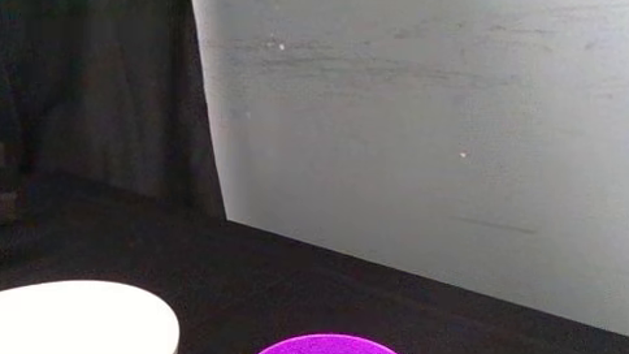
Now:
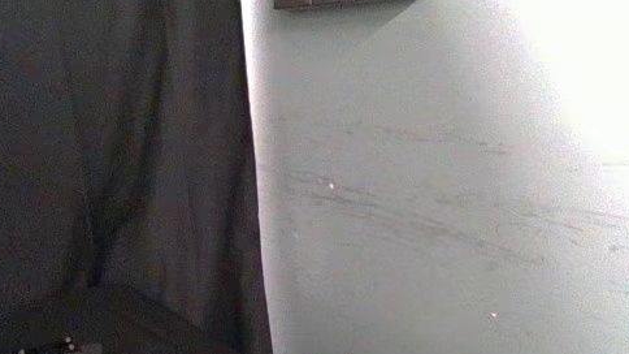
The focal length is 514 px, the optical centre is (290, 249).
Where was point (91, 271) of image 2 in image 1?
[22, 160]
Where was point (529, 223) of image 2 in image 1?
[496, 38]
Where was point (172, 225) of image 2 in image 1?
[110, 109]
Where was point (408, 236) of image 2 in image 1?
[367, 85]
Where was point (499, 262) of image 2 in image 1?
[466, 92]
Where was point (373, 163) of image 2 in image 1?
[324, 8]
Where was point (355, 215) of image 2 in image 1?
[309, 75]
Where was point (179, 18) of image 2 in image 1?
out of view
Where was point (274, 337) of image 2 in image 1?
hidden
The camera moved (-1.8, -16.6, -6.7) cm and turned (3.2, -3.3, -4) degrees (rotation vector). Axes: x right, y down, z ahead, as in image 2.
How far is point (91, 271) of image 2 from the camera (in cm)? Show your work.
Same point in image 1: (22, 160)
Lens distortion: small
Without the rotation = (22, 160) rotated by (-3.2, 3.3, 4) degrees = (66, 175)
Disparity in y = 175 - 271 = -96 px
Pixels from centre = 175 - 249 = -74 px
Depth = (focal length × move down - pixels from centre × move ahead) / disparity = (514 × (-16.6) - (-74) × (-6.7)) / (-96) = (-8532.4 - 495.8) / (-96) = -9028.2 / (-96) = 94.0 cm
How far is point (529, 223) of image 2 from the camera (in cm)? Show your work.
Same point in image 1: (496, 38)
Lens distortion: small
Without the rotation = (496, 38) rotated by (-3.2, 3.3, 4) degrees = (540, 82)
Disparity in y = 82 - 223 = -141 px
Pixels from centre = 82 - 249 = -167 px
Depth = (focal length × move down - pixels from centre × move ahead) / disparity = (514 × (-16.6) - (-167) × (-6.7)) / (-141) = (-8532.4 - 1118.9) / (-141) = -9651.3 / (-141) = 68.4 cm
